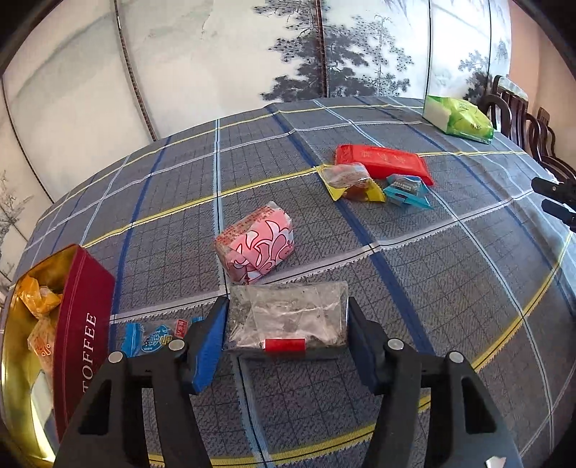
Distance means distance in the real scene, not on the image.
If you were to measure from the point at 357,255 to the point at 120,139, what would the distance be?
67.0 centimetres

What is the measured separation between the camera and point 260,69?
43.6 cm

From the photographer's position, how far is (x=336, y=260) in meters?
0.149

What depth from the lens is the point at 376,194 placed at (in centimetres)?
17.9

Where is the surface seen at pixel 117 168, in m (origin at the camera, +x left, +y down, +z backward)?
(0.342, -0.154, -0.333)

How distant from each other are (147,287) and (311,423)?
151 mm

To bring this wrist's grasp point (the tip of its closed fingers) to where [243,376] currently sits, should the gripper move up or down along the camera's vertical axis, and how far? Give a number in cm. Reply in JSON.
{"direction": "down", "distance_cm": 3.9}

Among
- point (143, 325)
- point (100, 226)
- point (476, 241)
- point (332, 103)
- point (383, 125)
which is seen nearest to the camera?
point (143, 325)

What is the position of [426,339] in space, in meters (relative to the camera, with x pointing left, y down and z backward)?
(-0.084, 0.057, -0.105)

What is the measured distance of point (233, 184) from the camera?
221 mm

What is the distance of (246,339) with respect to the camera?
93mm

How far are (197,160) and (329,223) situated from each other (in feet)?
0.691

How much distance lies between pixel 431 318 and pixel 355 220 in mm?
95

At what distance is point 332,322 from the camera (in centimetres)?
9.3

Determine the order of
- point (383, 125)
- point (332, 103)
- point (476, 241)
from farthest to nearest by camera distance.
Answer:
point (332, 103), point (383, 125), point (476, 241)

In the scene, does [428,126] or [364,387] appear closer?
[364,387]

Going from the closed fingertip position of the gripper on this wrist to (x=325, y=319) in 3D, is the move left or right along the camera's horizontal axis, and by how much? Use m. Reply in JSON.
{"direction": "right", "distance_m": 0.017}

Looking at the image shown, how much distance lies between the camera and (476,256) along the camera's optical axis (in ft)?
0.438

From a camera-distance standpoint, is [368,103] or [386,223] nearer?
[386,223]

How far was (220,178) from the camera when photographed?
23.3 cm

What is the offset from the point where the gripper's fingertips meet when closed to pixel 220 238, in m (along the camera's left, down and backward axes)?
(0.040, -0.039, 0.000)

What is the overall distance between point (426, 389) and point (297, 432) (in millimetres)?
74

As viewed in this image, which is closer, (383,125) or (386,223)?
(386,223)

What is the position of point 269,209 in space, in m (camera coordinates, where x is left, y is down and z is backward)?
(0.011, -0.023, -0.142)

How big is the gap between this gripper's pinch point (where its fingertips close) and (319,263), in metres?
0.036

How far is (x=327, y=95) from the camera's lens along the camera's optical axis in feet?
1.731

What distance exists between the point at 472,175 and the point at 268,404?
1.061ft
